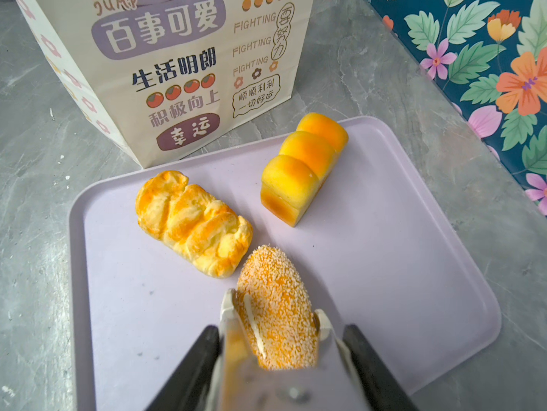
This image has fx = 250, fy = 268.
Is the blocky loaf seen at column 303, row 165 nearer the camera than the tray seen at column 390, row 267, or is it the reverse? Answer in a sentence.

Of the blocky loaf seen at column 303, row 165 and the tray seen at column 390, row 267, the camera is closer to the blocky loaf.

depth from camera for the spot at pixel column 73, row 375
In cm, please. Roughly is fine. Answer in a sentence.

In this image, the depth of the spot at pixel column 73, row 375 is roughly 20 centimetres.

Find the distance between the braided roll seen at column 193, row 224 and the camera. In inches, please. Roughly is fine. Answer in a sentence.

Along the camera's viewing axis, the braided roll seen at column 193, row 224 is 9 inches out.

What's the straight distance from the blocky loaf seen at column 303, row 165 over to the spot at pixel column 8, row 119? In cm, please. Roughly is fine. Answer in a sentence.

The vector from the blocky loaf seen at column 303, row 165 to the spot at pixel column 8, row 119 has a length of 35 centimetres.

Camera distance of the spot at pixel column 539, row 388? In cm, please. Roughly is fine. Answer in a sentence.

The depth of the spot at pixel column 539, row 388 is 25 centimetres.

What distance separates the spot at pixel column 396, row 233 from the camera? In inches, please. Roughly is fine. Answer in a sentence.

The distance between the lens and the spot at pixel column 396, row 233 is 12 inches.

